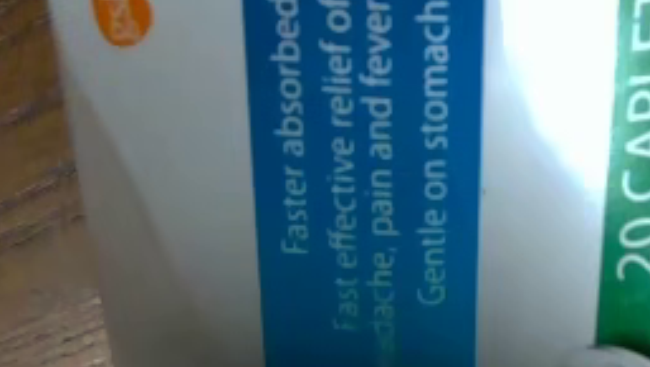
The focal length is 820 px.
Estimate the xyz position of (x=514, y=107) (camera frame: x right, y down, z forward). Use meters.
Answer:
(0.013, -0.005, 0.053)

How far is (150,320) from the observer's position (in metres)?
0.06

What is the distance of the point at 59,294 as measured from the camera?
0.10 m

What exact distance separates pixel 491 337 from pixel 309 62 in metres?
0.02

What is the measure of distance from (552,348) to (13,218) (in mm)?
63

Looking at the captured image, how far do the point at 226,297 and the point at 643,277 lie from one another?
3.0cm

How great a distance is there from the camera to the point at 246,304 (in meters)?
0.06

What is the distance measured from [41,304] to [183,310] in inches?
1.74

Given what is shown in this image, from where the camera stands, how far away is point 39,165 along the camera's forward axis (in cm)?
9.3

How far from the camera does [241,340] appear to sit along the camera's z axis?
0.06 meters

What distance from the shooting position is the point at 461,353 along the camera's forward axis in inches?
2.42

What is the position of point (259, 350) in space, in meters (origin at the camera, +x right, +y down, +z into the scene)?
(-0.005, 0.012, 0.063)

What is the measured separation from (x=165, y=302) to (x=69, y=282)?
4.0cm

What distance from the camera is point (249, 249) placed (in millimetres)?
60

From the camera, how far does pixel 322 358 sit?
0.06 metres

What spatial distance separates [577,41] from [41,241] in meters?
0.07

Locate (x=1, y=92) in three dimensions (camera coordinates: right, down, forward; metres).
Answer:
(-0.033, -0.010, 0.090)

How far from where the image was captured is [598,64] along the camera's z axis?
0.169ft
